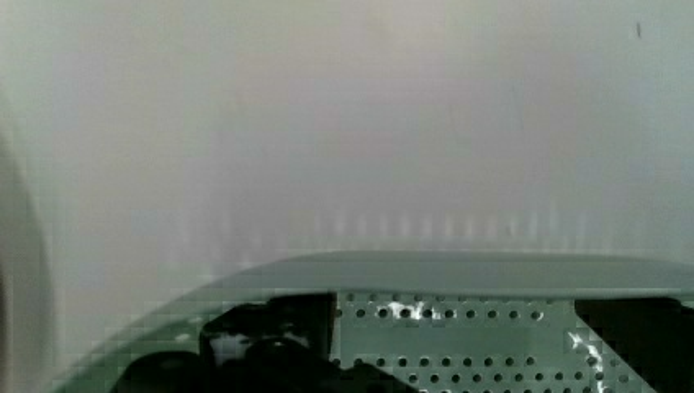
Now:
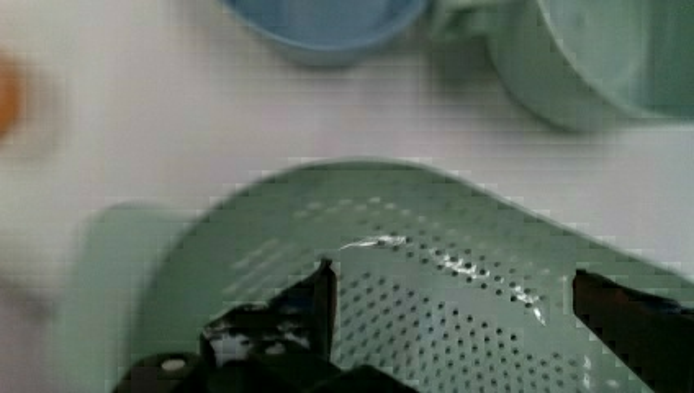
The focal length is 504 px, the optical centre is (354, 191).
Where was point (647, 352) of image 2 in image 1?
on the gripper
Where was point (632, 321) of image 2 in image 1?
on the gripper
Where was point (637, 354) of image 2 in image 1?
on the gripper
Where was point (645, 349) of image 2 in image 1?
on the gripper
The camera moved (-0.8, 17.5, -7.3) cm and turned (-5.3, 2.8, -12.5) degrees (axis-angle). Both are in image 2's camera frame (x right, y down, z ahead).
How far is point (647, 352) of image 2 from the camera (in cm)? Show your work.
In image 1: it moves with the camera, so can't triangulate
Depth ≈ 12.7 cm
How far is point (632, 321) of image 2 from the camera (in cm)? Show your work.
In image 1: it moves with the camera, so can't triangulate
Depth ≈ 13.2 cm
